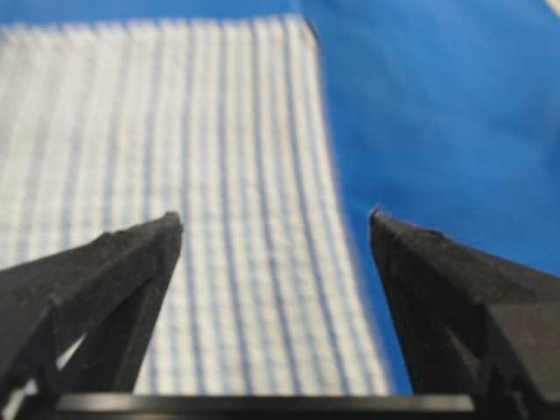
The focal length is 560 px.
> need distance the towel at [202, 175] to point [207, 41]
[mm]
Looks like 142 mm.
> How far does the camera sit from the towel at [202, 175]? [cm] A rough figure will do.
That's 39 cm.
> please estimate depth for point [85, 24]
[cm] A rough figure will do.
Close to 48 cm.
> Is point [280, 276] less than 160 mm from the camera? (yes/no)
No.
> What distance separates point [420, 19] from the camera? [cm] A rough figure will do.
I'd estimate 50 cm.
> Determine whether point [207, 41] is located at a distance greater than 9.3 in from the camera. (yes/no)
Yes.
